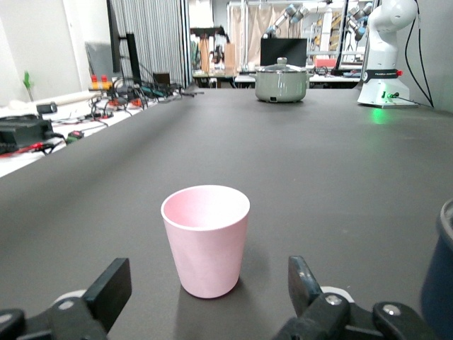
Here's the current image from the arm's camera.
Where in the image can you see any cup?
(206, 240)

